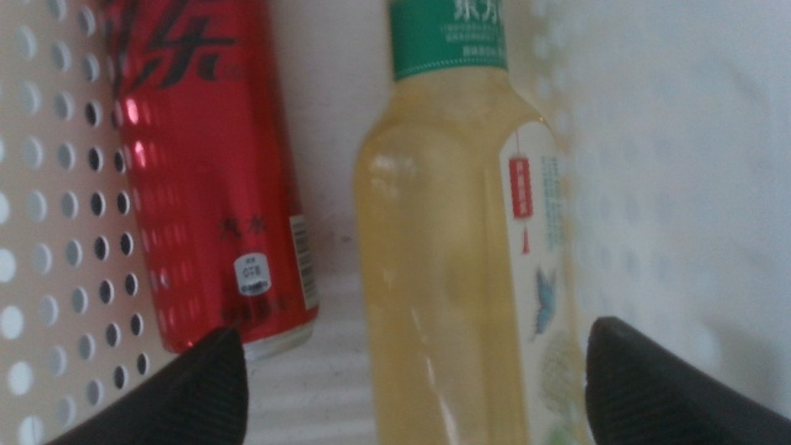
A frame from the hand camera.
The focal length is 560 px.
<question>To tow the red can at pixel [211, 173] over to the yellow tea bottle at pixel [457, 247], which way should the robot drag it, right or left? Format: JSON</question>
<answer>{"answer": "right"}</answer>
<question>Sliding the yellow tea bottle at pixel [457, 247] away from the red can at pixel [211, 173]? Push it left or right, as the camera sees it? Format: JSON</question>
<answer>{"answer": "right"}</answer>
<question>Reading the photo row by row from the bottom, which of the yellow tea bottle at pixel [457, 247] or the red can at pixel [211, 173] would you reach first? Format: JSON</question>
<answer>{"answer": "the yellow tea bottle"}</answer>
